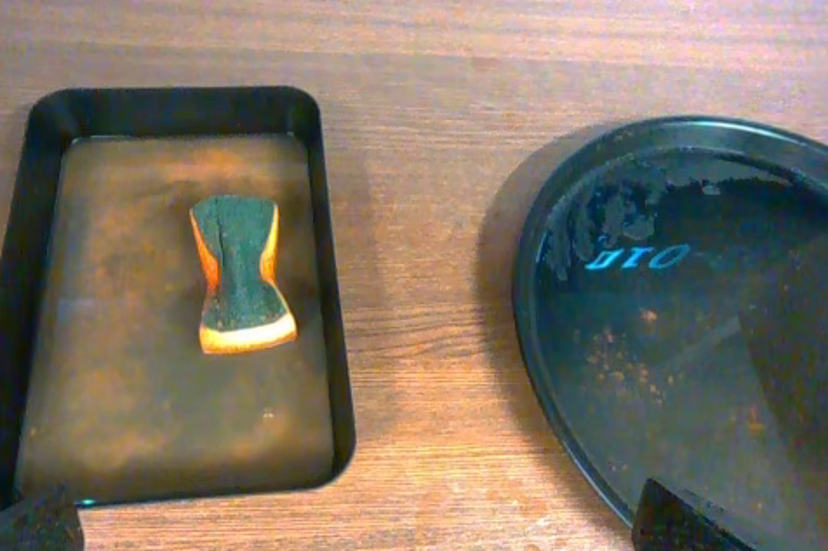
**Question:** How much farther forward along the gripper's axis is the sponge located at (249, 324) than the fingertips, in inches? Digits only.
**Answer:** 8.2

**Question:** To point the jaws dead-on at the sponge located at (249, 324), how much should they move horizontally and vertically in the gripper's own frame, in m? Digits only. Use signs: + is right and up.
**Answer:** (-0.062, -0.071)

